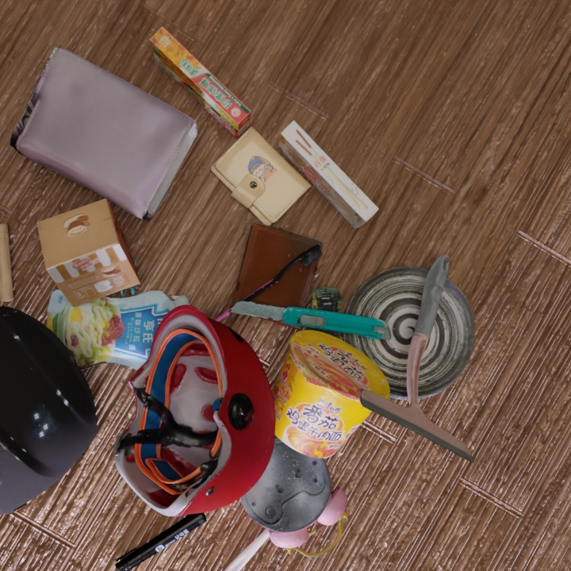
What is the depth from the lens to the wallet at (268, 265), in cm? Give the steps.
Edge pixels: (285, 230), (265, 305)
Real size across the line of sight ≈ 10.3 cm
Size in pixels = √((285 - 265)² + (305 - 230)²) = 78 px
Focal length ≈ 730 px
Depth = focal length × real size / size in pixels = 730 × 10.3 / 78 = 96.4 cm
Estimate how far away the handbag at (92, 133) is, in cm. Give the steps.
Edge pixels: (31, 93), (178, 171)
Real size across the line of sight ≈ 21.3 cm
Size in pixels = √((178 - 31)² + (171 - 93)²) = 166 px
Depth = focal length × real size / size in pixels = 730 × 21.3 / 166 = 93.7 cm
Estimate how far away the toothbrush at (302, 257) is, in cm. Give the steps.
Edge pixels: (215, 318), (321, 250)
Real size across the line of sight ≈ 16.4 cm
Size in pixels = √((321 - 215)² + (318 - 250)²) = 126 px
Depth = focal length × real size / size in pixels = 730 × 16.4 / 126 = 95.0 cm
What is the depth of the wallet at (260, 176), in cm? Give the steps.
Edge pixels: (228, 148), (289, 208)
Real size across the line of sight ≈ 11.5 cm
Size in pixels = √((289 - 228)² + (208 - 148)²) = 86 px
Depth = focal length × real size / size in pixels = 730 × 11.5 / 86 = 97.6 cm
